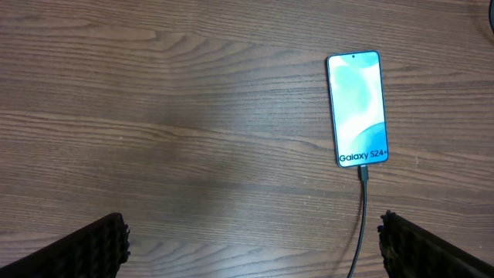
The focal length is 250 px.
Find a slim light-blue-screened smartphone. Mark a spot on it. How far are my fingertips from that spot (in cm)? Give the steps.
Where the fingertips would meet: pixel (244, 228), depth: about 9.5 cm
Slim light-blue-screened smartphone: pixel (353, 68), depth: about 34.4 cm
Forward = object depth - fingertip depth = 34.4 - 9.5 = 24.9 cm
Right of the fingertips: about 14.7 cm
Down from the fingertips: about -13.2 cm
Straight-line distance = sqrt(forward^2 + right^2 + down^2) = sqrt(24.9^2 + 14.7^2 + (-13.2)^2) = 31.8 cm
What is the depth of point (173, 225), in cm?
34.9
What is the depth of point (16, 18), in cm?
31.7
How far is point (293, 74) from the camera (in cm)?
34.7
